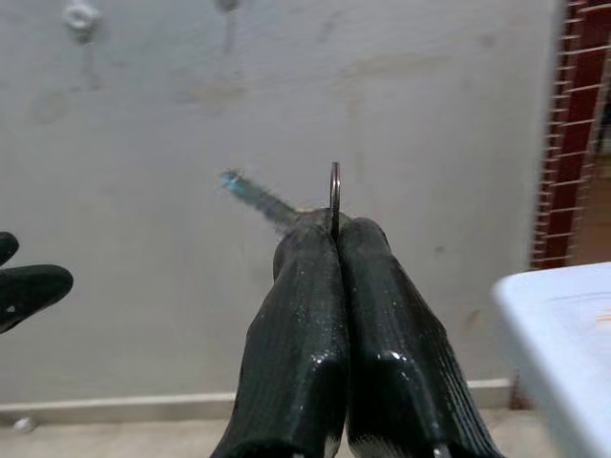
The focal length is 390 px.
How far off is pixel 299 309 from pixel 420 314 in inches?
0.77

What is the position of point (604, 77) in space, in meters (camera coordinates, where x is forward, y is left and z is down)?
(0.534, -0.420, -0.206)

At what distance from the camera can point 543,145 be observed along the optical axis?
59.8 centimetres

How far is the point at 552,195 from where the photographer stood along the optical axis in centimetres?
63.6

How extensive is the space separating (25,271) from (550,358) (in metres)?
0.289

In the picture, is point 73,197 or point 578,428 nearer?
point 578,428

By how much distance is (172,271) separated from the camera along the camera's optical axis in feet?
2.573

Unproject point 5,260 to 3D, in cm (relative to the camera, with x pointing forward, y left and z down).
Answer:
(24.8, 19.5, 2.3)

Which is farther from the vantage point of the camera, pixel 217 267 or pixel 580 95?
pixel 217 267

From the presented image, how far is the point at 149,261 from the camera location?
785mm

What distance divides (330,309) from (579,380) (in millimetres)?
218

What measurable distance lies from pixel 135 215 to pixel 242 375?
775 millimetres

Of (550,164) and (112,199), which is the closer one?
(550,164)

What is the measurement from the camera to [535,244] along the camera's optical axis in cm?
69.1

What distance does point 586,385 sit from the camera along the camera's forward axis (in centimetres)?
20.4

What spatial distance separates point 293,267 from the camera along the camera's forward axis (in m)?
0.071

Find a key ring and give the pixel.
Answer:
[335, 196]

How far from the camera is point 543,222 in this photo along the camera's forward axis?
665mm
